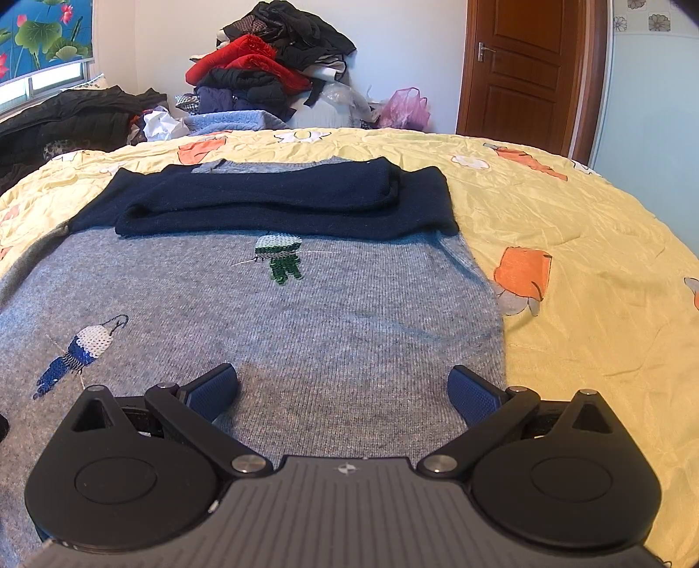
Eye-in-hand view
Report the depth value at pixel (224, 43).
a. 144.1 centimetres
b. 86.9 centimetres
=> a
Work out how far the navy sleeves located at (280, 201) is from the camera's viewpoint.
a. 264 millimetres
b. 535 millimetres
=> a
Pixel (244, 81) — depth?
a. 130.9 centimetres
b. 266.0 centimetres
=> a
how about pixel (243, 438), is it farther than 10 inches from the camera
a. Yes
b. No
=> b
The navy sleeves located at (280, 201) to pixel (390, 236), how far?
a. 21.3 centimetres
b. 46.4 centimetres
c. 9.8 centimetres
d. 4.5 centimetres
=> c
